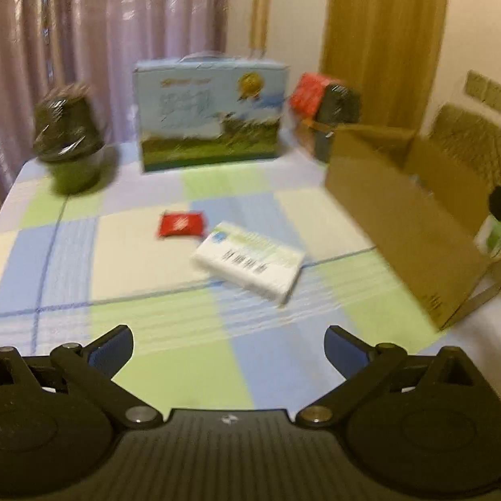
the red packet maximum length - 2.6 inches
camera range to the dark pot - 15.4 inches
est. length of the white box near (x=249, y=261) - 5.0 inches
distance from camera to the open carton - 13.6 inches
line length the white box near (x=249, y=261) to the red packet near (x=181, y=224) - 4.6 inches
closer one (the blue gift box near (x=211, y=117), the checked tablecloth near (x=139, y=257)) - the checked tablecloth
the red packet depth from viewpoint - 16.3 inches
